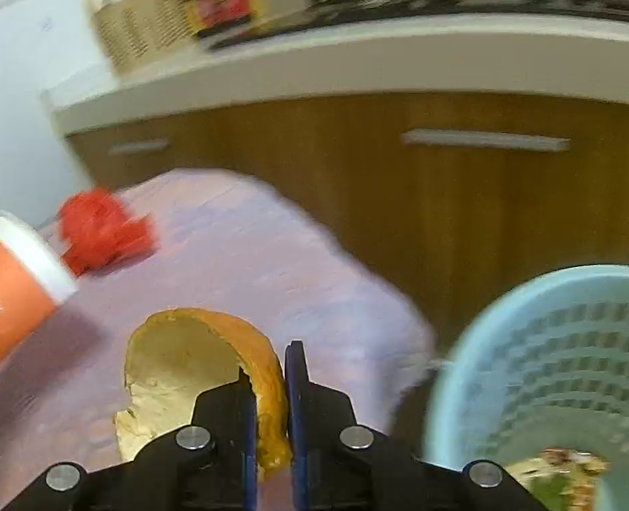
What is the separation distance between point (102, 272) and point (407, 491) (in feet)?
1.089

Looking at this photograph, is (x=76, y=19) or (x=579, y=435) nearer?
(x=579, y=435)

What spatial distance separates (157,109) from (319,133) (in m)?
0.231

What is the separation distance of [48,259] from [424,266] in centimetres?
38.3

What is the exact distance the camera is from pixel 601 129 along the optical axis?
0.271 metres

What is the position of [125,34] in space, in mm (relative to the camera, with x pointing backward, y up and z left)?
(-640, 414, 340)

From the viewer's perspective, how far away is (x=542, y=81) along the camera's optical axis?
10.48 inches

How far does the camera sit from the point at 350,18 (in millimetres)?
392

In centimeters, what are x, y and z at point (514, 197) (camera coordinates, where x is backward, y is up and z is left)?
(-35.7, 5.3, -18.8)

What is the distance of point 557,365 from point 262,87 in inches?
15.32

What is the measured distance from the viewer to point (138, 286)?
29.9 centimetres

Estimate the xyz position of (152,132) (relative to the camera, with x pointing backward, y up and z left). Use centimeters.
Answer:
(-54.2, 17.5, 22.5)

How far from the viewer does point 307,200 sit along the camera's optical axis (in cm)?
49.5

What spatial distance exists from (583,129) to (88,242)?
41.7 cm

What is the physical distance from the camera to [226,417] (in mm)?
86

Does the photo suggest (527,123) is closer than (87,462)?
No

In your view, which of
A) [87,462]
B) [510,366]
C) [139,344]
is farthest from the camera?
[510,366]

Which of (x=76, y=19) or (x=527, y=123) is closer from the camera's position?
(x=527, y=123)

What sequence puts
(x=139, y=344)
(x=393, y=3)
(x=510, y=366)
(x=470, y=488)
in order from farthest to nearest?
(x=393, y=3) → (x=510, y=366) → (x=139, y=344) → (x=470, y=488)

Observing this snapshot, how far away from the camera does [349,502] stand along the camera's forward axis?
6.6cm

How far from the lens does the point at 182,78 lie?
0.439m

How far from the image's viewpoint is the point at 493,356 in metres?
0.275

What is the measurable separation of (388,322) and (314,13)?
47.1 cm
